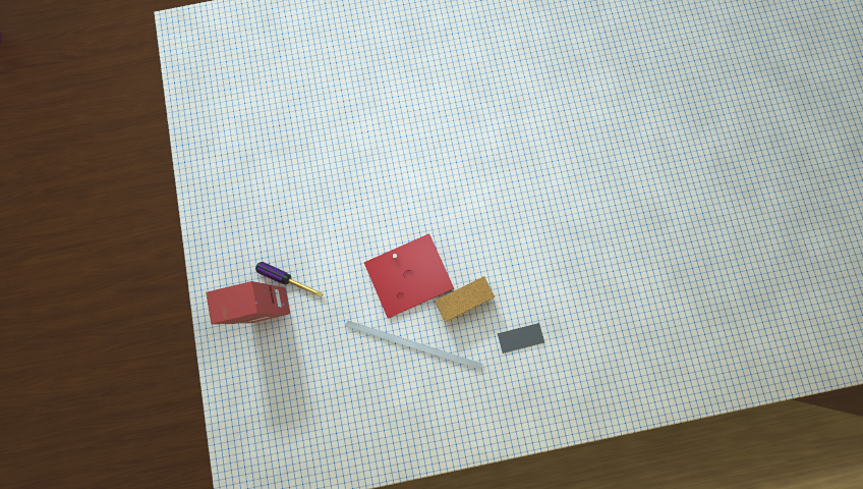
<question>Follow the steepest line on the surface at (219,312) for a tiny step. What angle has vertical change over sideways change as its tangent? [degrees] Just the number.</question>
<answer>0</answer>
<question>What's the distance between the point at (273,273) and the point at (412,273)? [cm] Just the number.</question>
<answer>23.5</answer>
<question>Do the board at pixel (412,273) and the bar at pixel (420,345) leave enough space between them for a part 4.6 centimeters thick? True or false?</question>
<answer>False</answer>
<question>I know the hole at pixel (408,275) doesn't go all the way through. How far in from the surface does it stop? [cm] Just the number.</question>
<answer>0.6</answer>
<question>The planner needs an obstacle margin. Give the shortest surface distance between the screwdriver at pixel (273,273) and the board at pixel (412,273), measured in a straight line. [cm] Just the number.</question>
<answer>8.3</answer>
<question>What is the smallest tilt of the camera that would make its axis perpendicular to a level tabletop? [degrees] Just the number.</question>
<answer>9</answer>
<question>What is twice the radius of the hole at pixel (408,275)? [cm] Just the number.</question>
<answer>1.8</answer>
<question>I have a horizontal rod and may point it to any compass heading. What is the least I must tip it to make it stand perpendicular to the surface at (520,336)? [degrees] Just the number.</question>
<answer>90</answer>
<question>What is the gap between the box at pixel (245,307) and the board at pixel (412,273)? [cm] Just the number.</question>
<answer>14.2</answer>
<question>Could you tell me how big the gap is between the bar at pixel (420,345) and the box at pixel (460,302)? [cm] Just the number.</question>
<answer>4.7</answer>
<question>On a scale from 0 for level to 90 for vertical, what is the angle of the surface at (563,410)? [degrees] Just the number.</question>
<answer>0</answer>
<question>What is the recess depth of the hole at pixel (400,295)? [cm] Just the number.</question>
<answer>0.5</answer>
